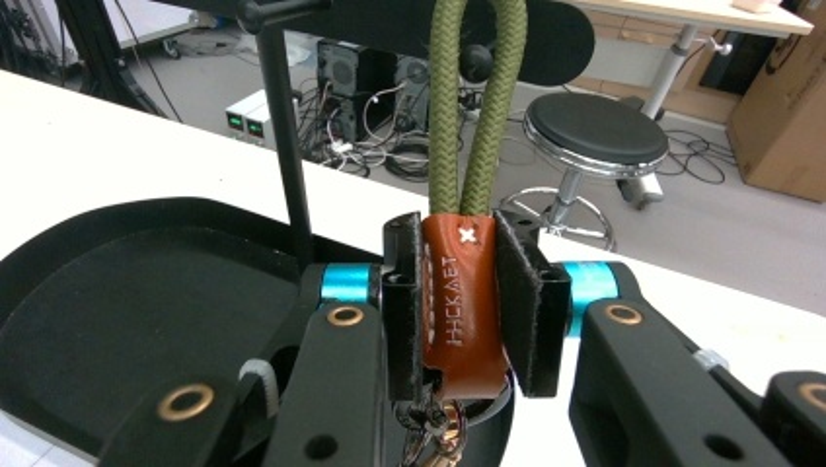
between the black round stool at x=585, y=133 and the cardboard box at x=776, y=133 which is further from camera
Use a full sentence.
Comparing the black round stool at x=585, y=133 with the cardboard box at x=776, y=133, the object at greater depth is the cardboard box.
